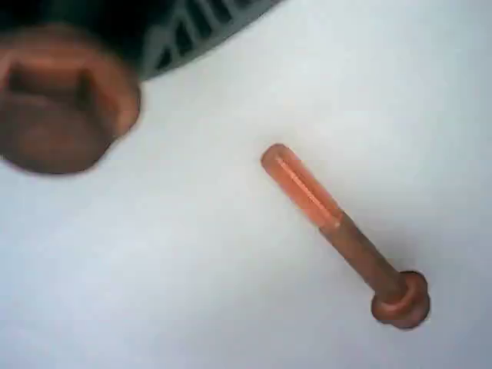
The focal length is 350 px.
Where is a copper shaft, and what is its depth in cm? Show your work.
Position in the image: (280, 163)
Endpoints: (323, 234), (345, 214)
Apparent size = √((345 - 323)² + (234 - 214)²) = 30 px
True size ≈ 1.0 cm
Depth = focal length × true size / apparent size = 350 × 1.0 / 30 = 11.7 cm
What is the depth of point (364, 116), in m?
0.119
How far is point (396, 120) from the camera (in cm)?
12.0
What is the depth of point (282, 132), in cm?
12.0
